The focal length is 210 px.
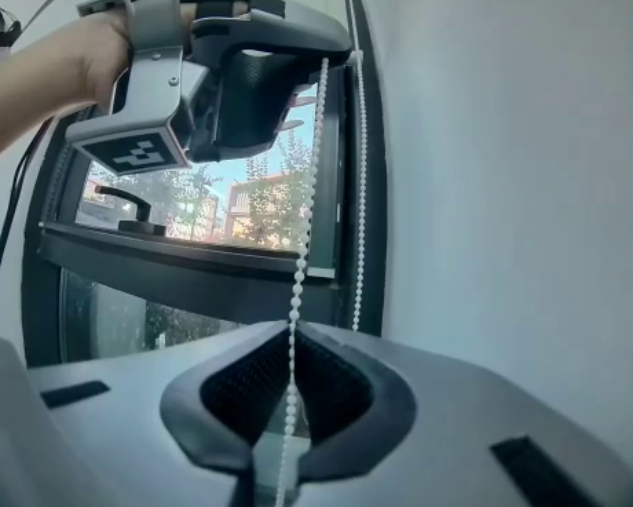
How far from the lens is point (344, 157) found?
0.856 ft

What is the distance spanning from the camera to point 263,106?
0.378ft

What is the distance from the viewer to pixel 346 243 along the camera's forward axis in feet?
0.84

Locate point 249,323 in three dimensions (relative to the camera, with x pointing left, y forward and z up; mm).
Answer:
(84, 258, -91)

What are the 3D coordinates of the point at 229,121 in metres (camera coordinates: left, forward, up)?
(0.056, 0.111, 0.085)

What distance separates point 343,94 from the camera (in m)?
0.26

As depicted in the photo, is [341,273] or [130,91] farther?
[341,273]

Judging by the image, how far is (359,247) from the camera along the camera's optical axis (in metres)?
0.21

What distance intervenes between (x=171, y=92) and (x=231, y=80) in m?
0.06

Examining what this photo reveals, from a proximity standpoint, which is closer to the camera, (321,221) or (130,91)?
(130,91)

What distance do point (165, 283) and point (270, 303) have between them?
0.525 ft

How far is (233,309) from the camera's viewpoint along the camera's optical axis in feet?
0.85

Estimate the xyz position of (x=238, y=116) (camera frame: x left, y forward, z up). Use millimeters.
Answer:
(50, 113, 90)

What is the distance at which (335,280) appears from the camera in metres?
0.26

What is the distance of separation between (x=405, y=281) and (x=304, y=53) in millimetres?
187

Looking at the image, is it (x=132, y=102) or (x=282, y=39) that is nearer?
(x=132, y=102)

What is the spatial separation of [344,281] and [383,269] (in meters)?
0.06

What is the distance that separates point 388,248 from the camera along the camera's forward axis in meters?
0.21

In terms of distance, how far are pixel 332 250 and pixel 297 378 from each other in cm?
15.9

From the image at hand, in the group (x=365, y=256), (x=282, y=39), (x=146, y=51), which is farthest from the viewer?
(x=365, y=256)

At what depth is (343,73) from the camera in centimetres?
26.4

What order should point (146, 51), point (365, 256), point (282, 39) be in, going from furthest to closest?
point (365, 256), point (282, 39), point (146, 51)

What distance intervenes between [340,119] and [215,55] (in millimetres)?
216
